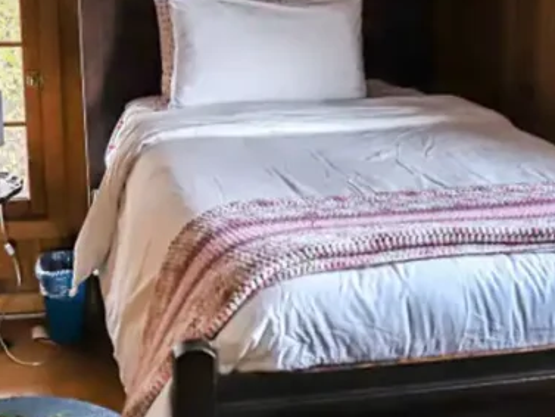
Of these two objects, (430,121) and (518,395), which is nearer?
(518,395)

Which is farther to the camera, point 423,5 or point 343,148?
point 423,5

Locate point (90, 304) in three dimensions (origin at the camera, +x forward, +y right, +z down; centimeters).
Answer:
(359, -61, 31)

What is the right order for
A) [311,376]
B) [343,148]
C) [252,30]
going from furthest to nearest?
[252,30] > [343,148] > [311,376]

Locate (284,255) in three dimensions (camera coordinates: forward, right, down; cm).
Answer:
(174, 1, 7)

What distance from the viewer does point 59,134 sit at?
3.67 meters

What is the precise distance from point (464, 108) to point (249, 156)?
0.82m

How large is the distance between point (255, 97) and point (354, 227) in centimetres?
138

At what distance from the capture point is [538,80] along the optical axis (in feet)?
10.4

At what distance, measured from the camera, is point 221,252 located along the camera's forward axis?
6.02 ft

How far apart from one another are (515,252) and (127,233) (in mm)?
1043

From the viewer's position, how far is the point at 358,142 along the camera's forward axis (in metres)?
2.72

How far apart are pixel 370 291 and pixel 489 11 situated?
6.40 feet

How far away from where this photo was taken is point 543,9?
3.12m

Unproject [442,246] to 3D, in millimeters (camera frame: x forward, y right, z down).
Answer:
(1803, 271, 63)

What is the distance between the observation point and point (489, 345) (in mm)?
1771

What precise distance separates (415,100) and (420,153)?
650 millimetres

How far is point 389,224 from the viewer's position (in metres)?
1.89

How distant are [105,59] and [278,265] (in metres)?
1.88

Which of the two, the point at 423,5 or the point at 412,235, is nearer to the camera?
the point at 412,235

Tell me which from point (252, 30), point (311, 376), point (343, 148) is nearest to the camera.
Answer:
point (311, 376)

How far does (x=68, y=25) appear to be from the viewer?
3.59m

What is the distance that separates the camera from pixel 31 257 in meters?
3.76
